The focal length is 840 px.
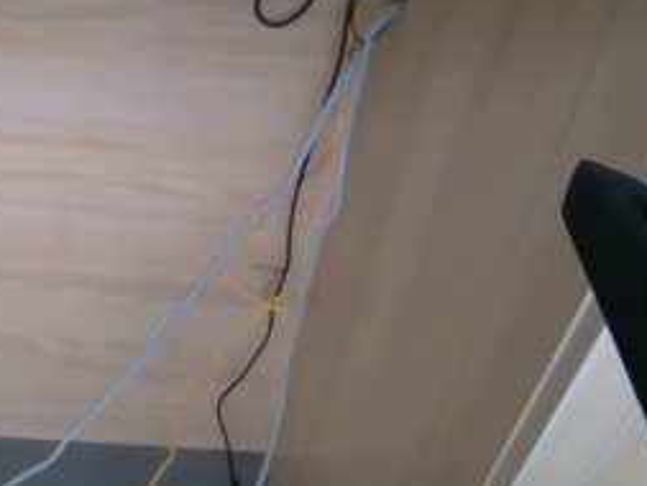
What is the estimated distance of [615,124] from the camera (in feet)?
1.46

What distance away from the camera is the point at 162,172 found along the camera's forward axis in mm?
891

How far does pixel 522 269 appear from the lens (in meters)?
0.53

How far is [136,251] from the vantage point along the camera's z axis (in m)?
0.95

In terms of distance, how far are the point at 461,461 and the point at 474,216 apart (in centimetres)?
16.6

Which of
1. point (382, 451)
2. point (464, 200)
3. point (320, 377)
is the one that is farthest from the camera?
point (320, 377)

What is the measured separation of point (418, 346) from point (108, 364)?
1.740 ft

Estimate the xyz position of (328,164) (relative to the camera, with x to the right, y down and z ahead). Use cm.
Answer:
(-0.2, -8.0, 88.1)

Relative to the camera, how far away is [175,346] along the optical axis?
103.9 centimetres

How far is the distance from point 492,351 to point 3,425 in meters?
0.81

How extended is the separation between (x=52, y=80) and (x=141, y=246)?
23.0cm

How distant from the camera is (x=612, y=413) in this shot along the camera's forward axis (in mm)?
500

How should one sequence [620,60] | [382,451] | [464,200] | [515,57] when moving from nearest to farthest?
[620,60] → [515,57] → [464,200] → [382,451]

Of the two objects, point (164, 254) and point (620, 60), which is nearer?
point (620, 60)

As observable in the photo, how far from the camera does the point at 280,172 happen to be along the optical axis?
2.990 feet

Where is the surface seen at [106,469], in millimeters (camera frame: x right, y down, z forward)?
(-298, 307, 1101)

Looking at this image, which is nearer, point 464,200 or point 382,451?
point 464,200

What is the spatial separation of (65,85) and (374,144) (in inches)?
12.35

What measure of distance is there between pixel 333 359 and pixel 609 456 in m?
0.40

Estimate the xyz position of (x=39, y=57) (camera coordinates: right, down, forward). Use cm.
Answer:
(-28.4, -18.3, 78.9)

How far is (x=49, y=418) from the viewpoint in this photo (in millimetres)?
1112

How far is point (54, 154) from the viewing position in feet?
2.82

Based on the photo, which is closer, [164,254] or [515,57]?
[515,57]
